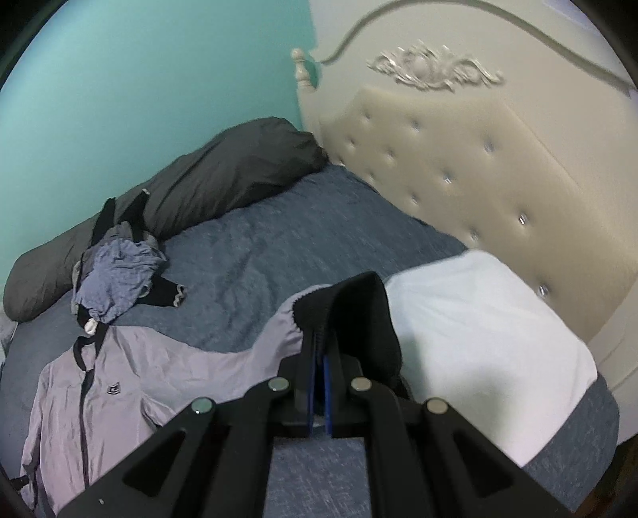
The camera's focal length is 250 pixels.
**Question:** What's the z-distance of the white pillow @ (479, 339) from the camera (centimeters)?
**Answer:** approx. 21 centimeters

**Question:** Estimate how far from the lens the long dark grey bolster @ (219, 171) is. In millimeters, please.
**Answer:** approx. 715 millimeters

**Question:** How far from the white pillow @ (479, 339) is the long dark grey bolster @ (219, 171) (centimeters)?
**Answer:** approx. 81 centimeters

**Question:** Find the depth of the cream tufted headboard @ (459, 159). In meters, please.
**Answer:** approx. 0.39 meters

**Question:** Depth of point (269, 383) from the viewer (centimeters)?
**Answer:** approx. 8 centimeters

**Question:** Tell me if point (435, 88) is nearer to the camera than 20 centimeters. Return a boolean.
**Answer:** false

